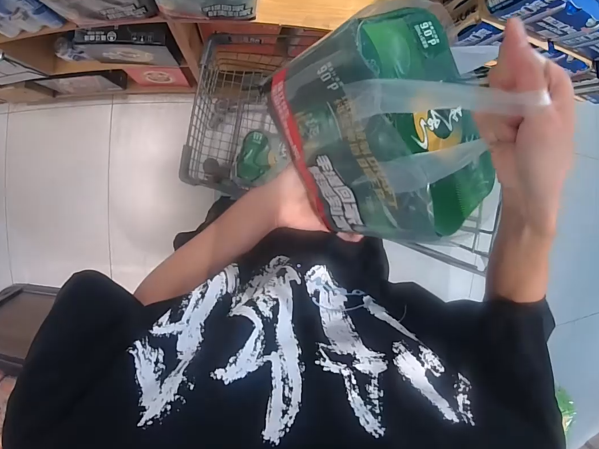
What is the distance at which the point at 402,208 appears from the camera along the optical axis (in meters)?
0.278

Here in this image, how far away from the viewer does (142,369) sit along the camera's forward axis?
0.219m

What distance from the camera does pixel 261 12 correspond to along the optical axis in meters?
0.618

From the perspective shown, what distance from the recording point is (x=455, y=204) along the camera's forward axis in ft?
0.908

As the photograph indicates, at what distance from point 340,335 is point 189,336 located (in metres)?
0.138

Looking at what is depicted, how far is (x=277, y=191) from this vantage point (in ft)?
1.312

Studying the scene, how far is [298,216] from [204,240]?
11.2cm

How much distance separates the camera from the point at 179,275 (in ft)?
1.263

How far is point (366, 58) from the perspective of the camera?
0.738ft

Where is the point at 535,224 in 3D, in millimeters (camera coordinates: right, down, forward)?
(182, 1, 227)

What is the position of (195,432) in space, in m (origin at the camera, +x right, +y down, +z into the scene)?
(-0.061, 0.125, 0.177)

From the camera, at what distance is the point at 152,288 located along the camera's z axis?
15.04 inches

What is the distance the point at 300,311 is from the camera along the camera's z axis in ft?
1.071

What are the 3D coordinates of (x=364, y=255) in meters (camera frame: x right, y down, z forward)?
(0.106, 0.051, 0.569)
